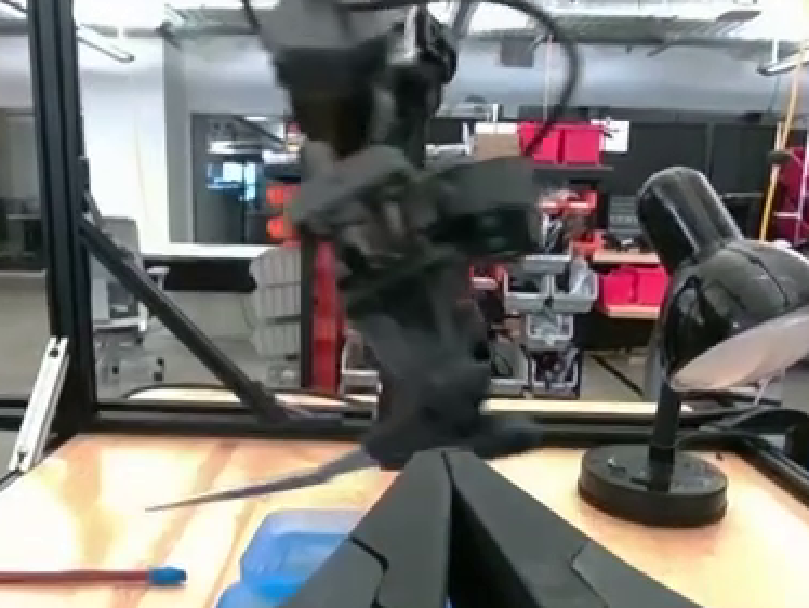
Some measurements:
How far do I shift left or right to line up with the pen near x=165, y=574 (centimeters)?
15.1 cm left

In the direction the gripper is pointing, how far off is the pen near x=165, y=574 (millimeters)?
294 mm

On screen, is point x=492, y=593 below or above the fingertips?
below

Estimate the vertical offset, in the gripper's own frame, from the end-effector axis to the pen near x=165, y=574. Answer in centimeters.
24.6 cm down

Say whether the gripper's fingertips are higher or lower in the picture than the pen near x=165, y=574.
higher

